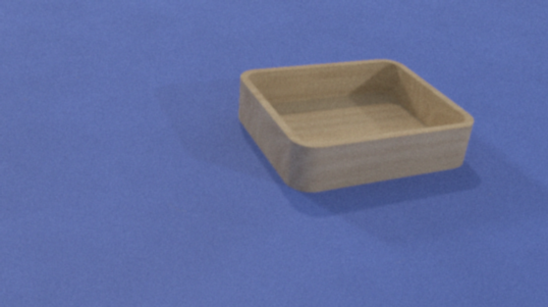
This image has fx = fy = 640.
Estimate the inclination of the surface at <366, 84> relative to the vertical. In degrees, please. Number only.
0

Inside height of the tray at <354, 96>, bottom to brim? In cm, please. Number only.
1.7

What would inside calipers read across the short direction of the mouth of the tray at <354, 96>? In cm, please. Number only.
6.5

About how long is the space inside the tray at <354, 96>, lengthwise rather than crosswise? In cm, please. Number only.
7.7

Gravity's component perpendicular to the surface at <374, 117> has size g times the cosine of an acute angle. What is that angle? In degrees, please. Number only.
0

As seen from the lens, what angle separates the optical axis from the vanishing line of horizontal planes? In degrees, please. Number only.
30

